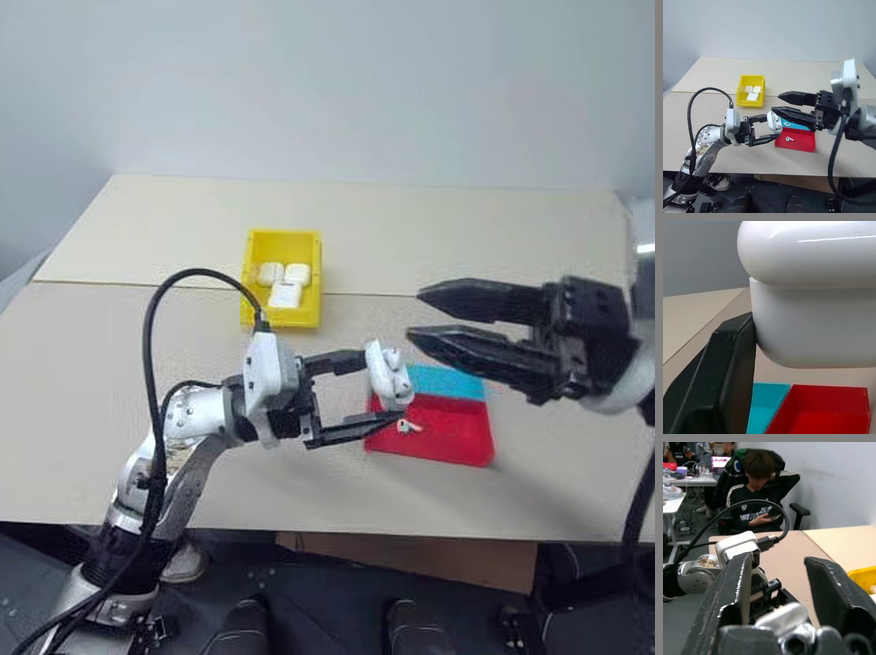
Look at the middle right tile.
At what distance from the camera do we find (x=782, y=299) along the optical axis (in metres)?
0.085

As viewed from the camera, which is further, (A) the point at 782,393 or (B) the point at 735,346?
(A) the point at 782,393

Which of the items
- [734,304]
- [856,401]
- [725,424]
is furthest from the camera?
[734,304]

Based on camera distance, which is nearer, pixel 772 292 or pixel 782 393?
pixel 772 292

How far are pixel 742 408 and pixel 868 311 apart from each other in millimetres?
42

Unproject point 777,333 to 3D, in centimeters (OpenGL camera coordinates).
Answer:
(0.2, -0.2, -9.1)

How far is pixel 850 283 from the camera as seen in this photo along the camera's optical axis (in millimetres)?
75

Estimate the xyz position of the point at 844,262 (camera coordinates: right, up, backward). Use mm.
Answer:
(18, 16, -71)

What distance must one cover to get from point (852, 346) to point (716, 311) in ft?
1.849

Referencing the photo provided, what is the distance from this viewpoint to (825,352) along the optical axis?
9.2 centimetres

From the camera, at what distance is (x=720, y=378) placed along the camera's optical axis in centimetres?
6.6

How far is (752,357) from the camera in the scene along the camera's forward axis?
0.307 feet

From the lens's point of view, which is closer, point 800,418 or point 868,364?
point 868,364

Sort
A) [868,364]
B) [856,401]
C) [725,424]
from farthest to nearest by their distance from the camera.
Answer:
[856,401], [868,364], [725,424]

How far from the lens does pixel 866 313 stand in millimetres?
83

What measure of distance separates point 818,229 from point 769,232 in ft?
0.039

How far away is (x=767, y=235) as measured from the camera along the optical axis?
73 mm

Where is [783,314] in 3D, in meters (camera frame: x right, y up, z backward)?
(0.004, 0.004, -0.088)

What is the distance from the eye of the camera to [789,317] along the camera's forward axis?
88 mm

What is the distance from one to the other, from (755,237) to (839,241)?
0.79 inches

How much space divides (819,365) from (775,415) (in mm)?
176

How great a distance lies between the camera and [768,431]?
0.248 meters
